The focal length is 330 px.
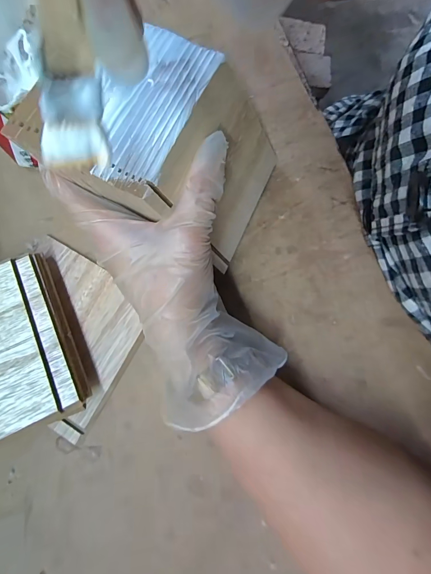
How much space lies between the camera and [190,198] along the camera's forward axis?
179mm

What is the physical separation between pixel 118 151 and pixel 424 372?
262 millimetres

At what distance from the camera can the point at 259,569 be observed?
0.791ft

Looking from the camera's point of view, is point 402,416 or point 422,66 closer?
point 422,66

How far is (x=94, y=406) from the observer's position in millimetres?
236

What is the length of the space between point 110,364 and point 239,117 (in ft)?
0.647

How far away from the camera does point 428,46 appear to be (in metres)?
0.166

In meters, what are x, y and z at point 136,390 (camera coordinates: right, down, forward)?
(-0.058, 0.069, 0.244)

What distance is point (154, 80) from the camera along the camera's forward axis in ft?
0.577

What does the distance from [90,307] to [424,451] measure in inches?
9.77

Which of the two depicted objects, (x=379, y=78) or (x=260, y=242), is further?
(x=379, y=78)

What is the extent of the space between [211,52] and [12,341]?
0.732 feet

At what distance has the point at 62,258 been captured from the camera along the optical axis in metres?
0.240

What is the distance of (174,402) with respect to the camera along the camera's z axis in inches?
8.11

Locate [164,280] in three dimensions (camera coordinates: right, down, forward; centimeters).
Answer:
(-3.0, -0.6, 18.4)

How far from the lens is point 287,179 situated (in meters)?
0.274

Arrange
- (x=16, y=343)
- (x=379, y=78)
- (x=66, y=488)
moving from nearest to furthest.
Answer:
(x=16, y=343)
(x=66, y=488)
(x=379, y=78)

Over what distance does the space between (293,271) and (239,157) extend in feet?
0.327

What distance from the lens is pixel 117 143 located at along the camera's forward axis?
17.0 centimetres

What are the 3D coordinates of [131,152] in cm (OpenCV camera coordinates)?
(-4.8, -7.8, 17.0)

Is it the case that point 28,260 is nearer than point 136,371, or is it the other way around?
point 28,260

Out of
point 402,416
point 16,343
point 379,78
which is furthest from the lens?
point 379,78

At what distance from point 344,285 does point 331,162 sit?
0.346 feet
